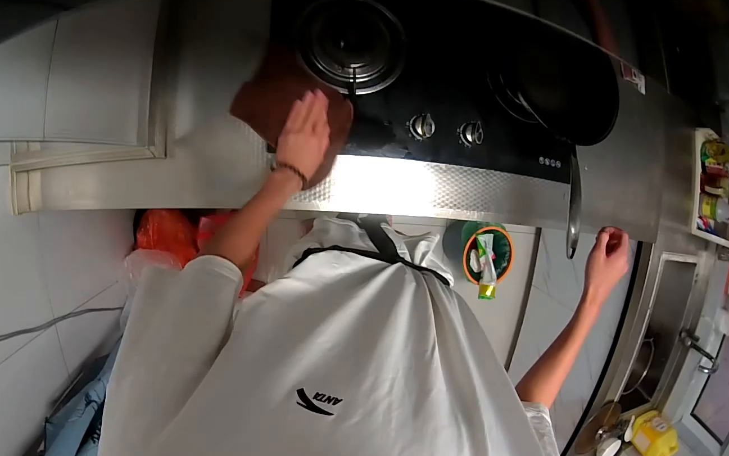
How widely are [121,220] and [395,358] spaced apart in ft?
4.028

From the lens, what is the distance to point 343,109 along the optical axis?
62.7 cm

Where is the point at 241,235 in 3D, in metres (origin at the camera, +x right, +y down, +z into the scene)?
(-0.176, 0.009, 0.476)

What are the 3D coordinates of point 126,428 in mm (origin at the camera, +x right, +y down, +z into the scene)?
(-157, 137, 165)

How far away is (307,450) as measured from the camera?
192 mm

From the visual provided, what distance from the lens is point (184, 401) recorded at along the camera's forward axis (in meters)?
0.205

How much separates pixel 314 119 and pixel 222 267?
13.22 inches

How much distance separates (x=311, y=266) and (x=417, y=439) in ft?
0.874

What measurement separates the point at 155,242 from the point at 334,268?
0.902 m

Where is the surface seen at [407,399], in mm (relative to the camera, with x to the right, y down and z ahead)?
(41, 141, 264)

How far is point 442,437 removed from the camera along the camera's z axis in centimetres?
23.4

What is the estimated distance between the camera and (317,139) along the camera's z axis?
609 millimetres

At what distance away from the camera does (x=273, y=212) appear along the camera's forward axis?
541 mm

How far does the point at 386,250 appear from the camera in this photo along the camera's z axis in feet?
2.007

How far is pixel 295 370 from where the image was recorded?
272 millimetres

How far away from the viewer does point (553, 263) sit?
141.8 centimetres

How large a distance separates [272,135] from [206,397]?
49.5 cm
